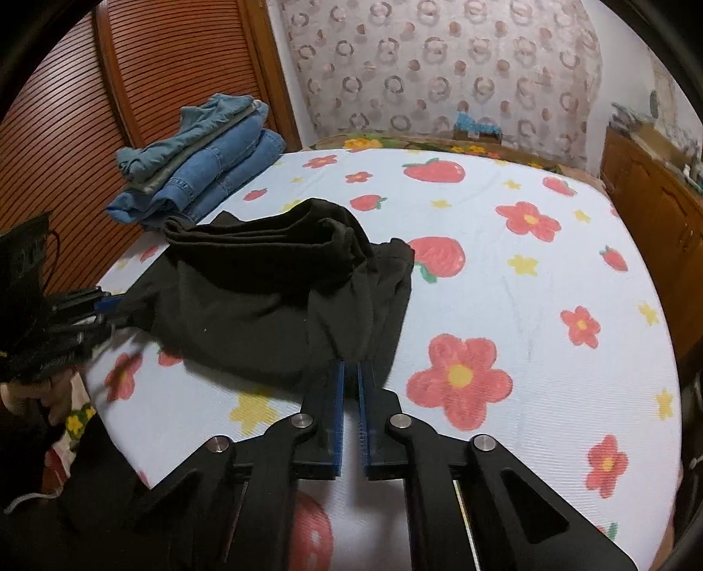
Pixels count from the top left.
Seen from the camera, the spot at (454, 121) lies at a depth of 1528mm.
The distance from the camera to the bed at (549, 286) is 172mm.
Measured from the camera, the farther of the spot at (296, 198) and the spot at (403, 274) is the spot at (296, 198).
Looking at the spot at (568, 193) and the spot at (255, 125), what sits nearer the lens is the spot at (568, 193).
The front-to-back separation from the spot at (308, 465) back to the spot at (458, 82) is 1234mm.
